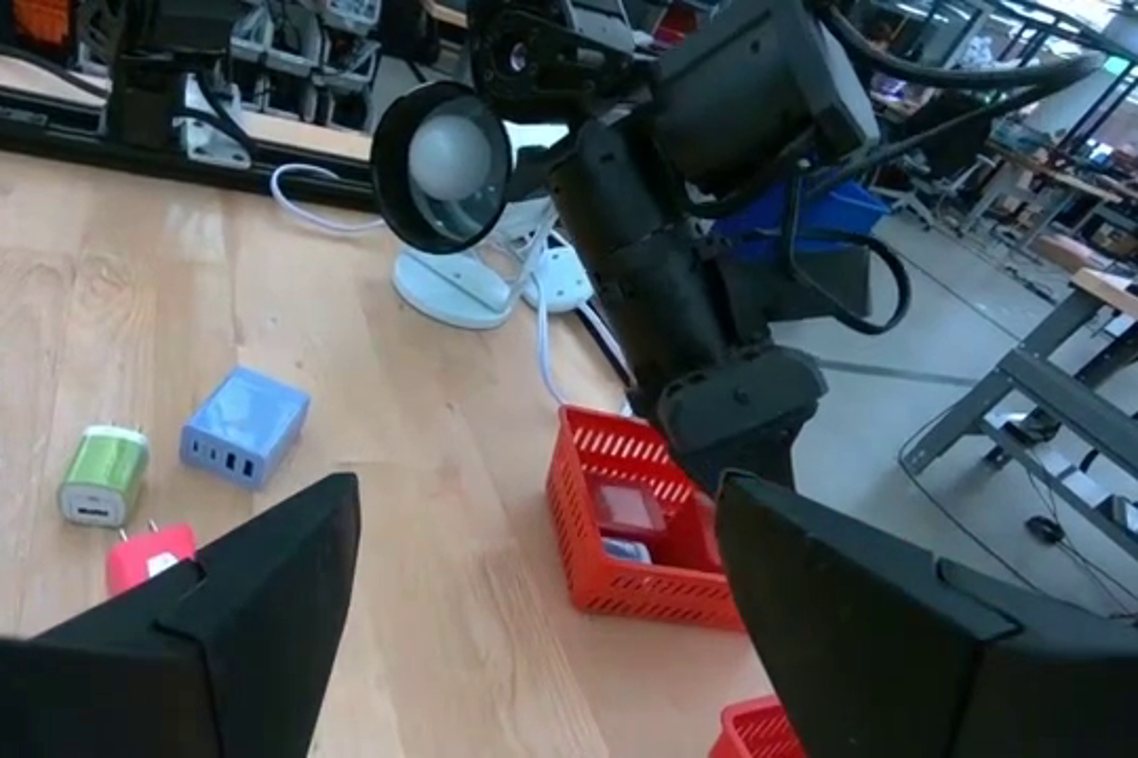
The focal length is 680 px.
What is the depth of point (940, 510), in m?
2.278
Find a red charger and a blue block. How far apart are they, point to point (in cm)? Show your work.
Red charger: at (150, 550), depth ~ 26.0 cm
Blue block: at (239, 432), depth ~ 33.1 cm
Difference in the image plane ~ 4.1 cm
Depth difference = 33.1 - 26.0 = 7.1 cm
Straight-line distance = sqrt(difference in the image plane**2 + depth difference**2) = sqrt(4.1**2 + 7.1**2) = 8.2 cm
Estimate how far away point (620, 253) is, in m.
0.292
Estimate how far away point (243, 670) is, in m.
0.065
